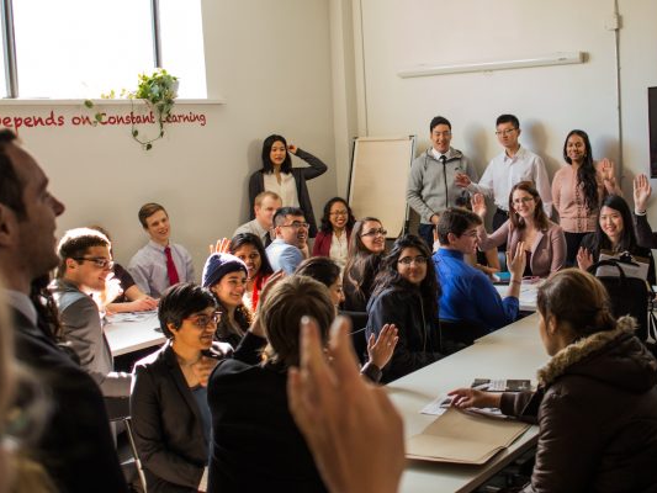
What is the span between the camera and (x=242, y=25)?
882cm

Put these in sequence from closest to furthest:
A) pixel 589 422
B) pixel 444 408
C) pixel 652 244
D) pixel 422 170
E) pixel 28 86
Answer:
1. pixel 589 422
2. pixel 444 408
3. pixel 652 244
4. pixel 28 86
5. pixel 422 170

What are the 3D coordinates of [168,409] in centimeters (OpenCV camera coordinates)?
(-51, 53, 313)

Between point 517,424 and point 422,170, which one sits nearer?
point 517,424

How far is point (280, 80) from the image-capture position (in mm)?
9225

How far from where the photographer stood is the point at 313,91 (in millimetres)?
9551

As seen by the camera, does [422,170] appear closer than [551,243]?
No

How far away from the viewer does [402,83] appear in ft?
30.7

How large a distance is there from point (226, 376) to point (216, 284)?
5.98 ft

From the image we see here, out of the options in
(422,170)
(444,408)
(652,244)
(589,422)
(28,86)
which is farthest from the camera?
(422,170)

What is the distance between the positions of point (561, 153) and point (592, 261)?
2.96 m

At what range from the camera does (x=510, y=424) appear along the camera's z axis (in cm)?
297

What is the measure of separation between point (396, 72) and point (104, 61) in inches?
114

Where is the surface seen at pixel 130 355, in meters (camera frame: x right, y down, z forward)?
(-1.02, 0.57, 5.06)

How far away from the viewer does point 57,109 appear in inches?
287

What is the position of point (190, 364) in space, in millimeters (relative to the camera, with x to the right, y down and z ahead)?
(-471, 406, 3337)

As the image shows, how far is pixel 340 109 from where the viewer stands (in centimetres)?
976

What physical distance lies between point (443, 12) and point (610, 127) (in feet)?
6.76

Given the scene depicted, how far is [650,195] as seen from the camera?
7778mm

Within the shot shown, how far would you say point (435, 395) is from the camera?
341 cm

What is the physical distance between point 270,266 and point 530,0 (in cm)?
412

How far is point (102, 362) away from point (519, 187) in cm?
368

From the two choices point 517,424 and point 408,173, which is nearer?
point 517,424
